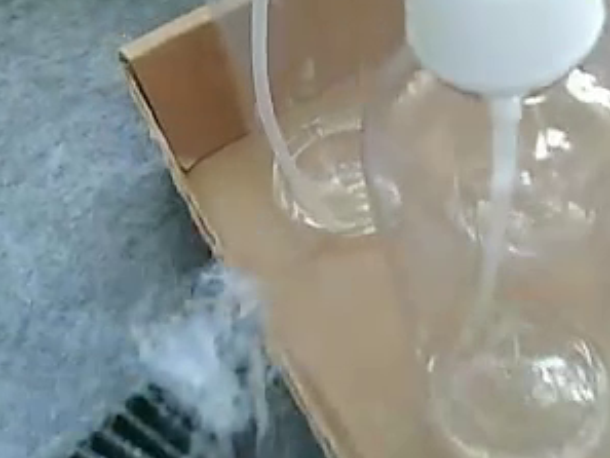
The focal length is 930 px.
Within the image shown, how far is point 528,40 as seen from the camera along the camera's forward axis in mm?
110

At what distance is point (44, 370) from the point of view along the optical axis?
0.727ft

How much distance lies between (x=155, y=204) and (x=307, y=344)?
0.204ft

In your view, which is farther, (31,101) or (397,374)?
(31,101)

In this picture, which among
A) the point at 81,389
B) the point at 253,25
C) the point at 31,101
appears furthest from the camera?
the point at 31,101

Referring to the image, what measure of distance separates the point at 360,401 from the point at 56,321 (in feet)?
0.26

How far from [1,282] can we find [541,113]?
0.535 ft

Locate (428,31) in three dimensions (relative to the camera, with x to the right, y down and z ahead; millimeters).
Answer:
(15, -24, 114)

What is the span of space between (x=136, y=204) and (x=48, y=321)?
0.128ft

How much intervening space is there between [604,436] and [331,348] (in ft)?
0.20

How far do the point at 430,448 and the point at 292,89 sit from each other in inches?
3.22

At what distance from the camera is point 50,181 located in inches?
10.16

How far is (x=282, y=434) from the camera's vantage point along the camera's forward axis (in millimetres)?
202

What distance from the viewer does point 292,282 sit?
0.730ft

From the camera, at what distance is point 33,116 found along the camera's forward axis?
27.5 centimetres

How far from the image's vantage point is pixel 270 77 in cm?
20.0

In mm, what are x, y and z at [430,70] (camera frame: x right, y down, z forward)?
(16, -20, 119)

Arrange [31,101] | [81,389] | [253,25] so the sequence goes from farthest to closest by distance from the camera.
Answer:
[31,101] > [81,389] > [253,25]

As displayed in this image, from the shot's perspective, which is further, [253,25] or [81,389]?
[81,389]

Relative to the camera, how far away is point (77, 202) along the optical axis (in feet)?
0.82

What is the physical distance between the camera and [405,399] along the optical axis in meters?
0.20

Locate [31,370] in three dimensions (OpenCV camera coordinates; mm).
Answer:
(-65, 34, 222)

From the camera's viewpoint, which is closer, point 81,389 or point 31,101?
point 81,389
